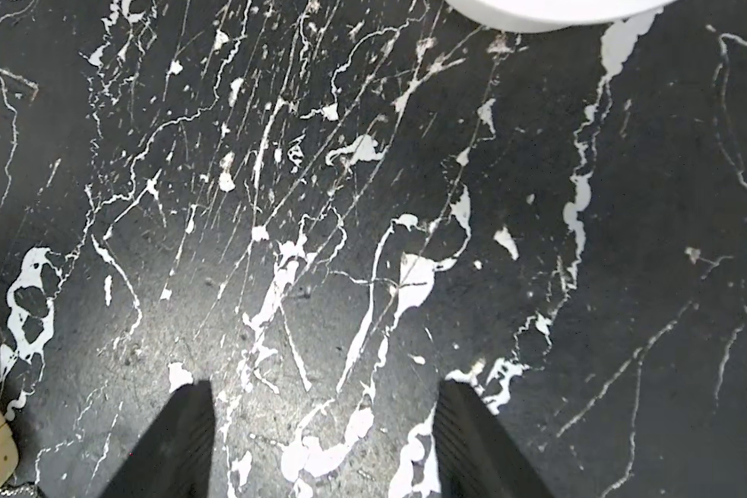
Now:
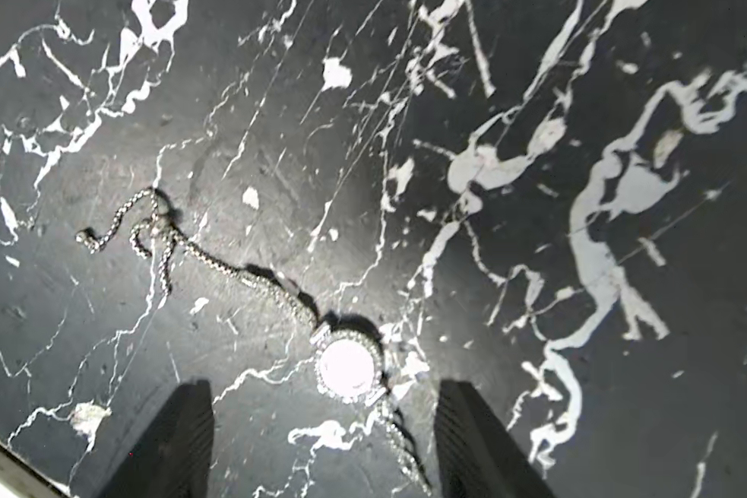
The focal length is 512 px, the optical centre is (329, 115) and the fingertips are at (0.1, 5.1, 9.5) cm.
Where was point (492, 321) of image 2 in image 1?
out of view
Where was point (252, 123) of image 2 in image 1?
[113, 425]
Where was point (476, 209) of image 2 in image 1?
[309, 496]
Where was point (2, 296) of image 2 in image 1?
out of view
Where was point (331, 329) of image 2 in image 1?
out of view
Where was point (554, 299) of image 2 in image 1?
out of view
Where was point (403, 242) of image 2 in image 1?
out of view
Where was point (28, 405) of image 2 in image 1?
out of view
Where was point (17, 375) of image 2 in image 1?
out of view
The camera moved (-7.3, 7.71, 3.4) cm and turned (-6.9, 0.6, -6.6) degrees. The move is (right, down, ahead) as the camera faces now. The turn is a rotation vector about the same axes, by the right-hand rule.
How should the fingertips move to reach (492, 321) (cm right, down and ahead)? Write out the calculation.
In image 1: out of view, so can't triangulate
Depth by eye ≈ 17.0 cm
Right of the camera ≈ 5.4 cm
Down from the camera ≈ 6.4 cm
Offset = (right, down, depth) − fingertips = (5.4, 6.4, 17.0) − (0.1, 5.1, 9.5) = (5.3, 1.3, 7.5) cm
Between the fingers? no
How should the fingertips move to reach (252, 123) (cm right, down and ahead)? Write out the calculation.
In image 1: (113, 425)
Lens distortion: small, but non-square pixels can throw off triangulation
Depth by eye ≈ 18.2 cm
Right of the camera = (x − centre x) × depth / focal length = (252 − 329) × 18.2 / 512 = -2.7 cm
Down from the camera = (y − centre y) × depth / focal length = (123 − 115) × 18.2 / 512 = 0.3 cm
Offset = (right, down, depth) − fingertips = (-2.7, 0.3, 18.2) − (0.1, 5.1, 9.5) = (-2.8, -4.8, 8.7) cm
Between the fingers? no
